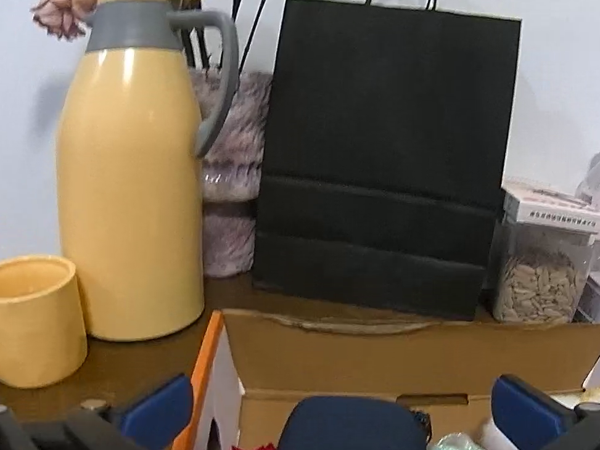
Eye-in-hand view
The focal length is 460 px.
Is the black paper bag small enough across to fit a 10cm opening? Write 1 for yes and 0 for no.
0

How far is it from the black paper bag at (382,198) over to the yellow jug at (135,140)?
approx. 25.1cm

